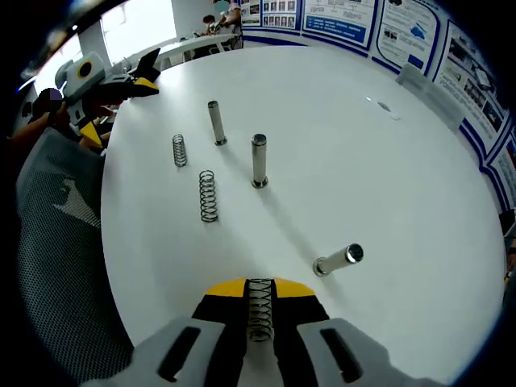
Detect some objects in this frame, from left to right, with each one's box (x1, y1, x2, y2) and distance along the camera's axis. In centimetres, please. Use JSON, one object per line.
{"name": "silver metal pin", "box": [208, 101, 227, 146], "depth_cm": 19.6}
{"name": "silver metal pin", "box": [252, 134, 268, 189], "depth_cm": 12.3}
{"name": "silver metal pin", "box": [313, 243, 364, 277], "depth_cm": 8.1}

